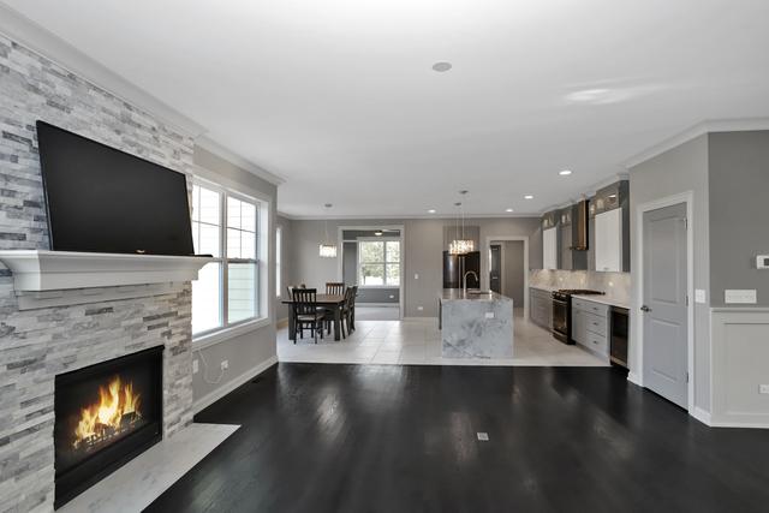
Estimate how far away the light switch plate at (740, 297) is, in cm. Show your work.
Edges: (724, 296), (756, 296)
Real size ≈ 29.1 cm
Apparent size = 756 − 724 = 32 px
Focal length ≈ 380 px
Distance = focal length × real size / apparent size = 380 × 29.1 / 32 = 345.6 cm
